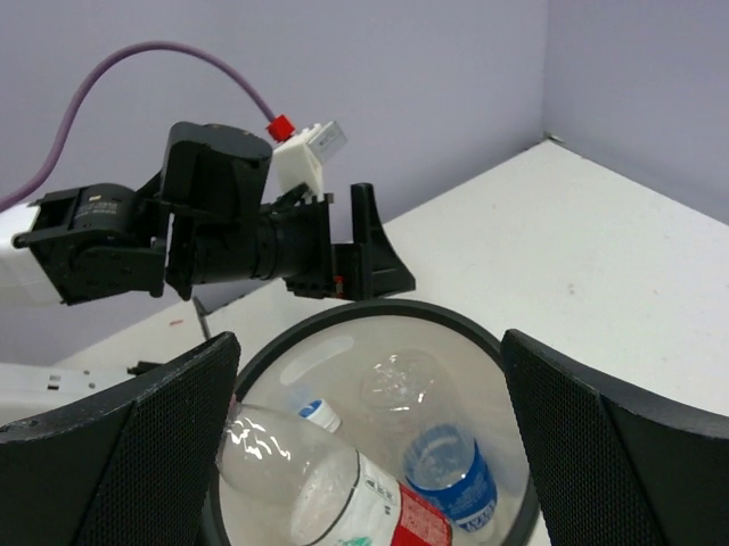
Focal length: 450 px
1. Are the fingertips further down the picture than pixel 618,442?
no
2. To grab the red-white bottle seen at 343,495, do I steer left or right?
left
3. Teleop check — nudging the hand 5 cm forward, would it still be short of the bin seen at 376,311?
yes
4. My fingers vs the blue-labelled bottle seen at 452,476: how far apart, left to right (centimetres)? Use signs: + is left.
-5.9
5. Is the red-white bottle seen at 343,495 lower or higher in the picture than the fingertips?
lower
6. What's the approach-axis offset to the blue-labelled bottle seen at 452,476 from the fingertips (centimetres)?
1.6
